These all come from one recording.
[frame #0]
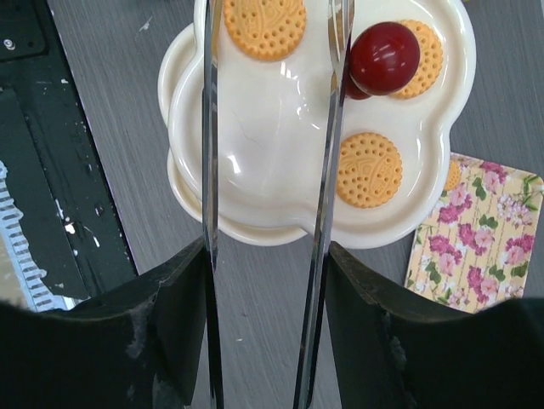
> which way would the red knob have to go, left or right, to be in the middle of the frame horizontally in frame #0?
left
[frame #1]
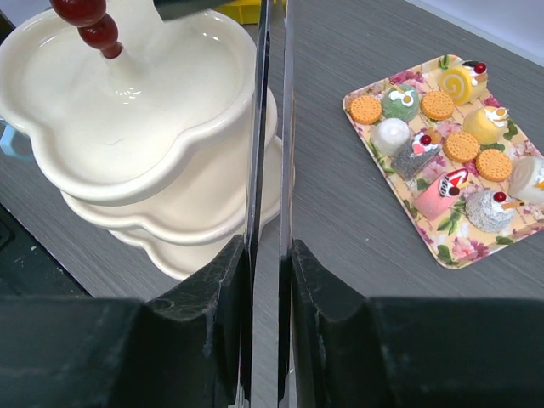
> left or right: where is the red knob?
left
